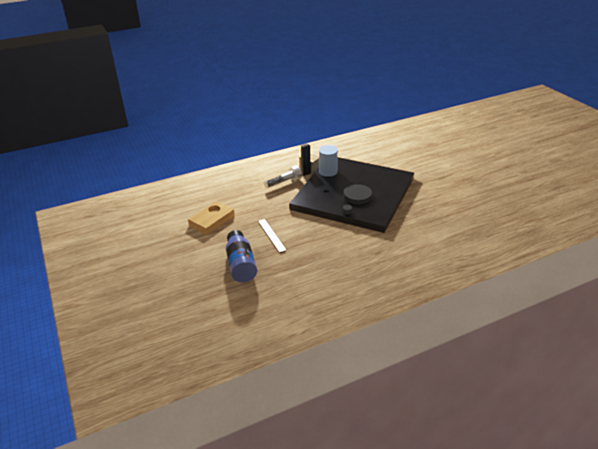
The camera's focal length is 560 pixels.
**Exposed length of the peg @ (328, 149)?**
5 centimetres

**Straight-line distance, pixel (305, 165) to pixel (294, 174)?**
3 centimetres

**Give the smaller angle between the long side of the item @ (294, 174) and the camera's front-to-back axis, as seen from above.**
55°

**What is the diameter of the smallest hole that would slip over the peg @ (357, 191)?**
5 centimetres

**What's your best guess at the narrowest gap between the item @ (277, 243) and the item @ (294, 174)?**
10 centimetres

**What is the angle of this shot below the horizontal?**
36°

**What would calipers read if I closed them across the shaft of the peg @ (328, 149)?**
4 centimetres

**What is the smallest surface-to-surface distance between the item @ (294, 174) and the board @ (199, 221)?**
10 centimetres

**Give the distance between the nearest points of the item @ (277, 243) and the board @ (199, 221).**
5 centimetres

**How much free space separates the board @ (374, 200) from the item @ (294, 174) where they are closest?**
2 centimetres

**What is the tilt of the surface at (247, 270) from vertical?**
0°

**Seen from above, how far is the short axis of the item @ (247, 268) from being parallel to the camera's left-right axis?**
13°

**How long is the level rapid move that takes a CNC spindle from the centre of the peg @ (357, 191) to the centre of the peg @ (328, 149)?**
11 centimetres

